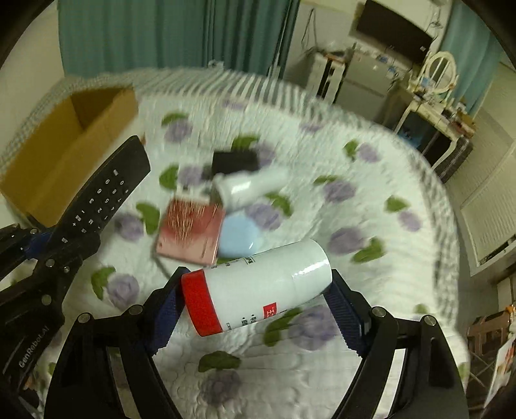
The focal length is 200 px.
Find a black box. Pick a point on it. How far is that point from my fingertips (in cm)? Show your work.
Where the fingertips would meet: pixel (259, 271), depth ≈ 12.9 cm
Black box: pixel (235, 161), depth ≈ 26.3 cm
Forward = object depth - fingertip depth = 26.3 - 12.9 = 13.4 cm
Right of the fingertips ≈ -3.1 cm
Down from the fingertips ≈ -11.1 cm
Straight-line distance = √(forward² + right² + down²) = √(13.4² + (-3.1)² + (-11.1)²) = 17.7 cm
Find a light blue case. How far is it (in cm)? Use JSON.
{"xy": [239, 237], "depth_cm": 22.3}
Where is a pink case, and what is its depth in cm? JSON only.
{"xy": [190, 232], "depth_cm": 20.6}
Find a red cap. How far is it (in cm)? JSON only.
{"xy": [202, 303], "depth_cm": 8.0}
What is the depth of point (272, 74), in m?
1.691
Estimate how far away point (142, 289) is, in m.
0.186
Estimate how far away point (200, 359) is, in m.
0.155
